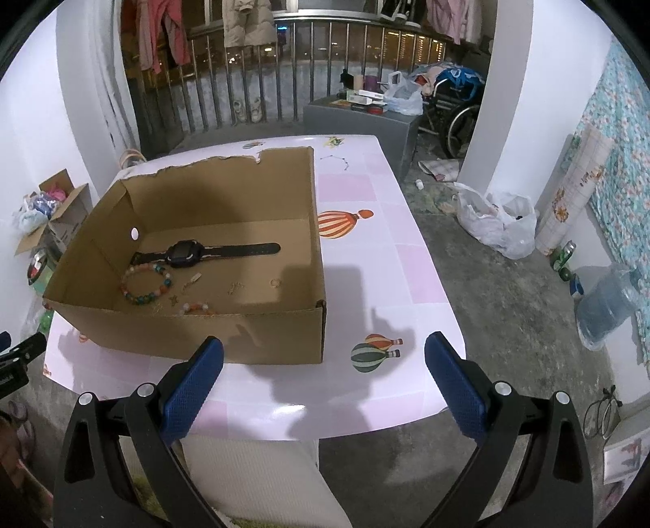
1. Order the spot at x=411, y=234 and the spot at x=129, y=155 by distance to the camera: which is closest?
the spot at x=411, y=234
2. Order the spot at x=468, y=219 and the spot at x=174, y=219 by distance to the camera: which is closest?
the spot at x=174, y=219
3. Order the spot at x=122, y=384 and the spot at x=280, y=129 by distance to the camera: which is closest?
the spot at x=122, y=384
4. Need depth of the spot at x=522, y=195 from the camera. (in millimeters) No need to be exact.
976mm
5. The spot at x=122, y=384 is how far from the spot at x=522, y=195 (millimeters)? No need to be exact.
1604mm
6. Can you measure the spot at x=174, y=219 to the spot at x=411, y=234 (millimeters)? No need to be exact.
363mm
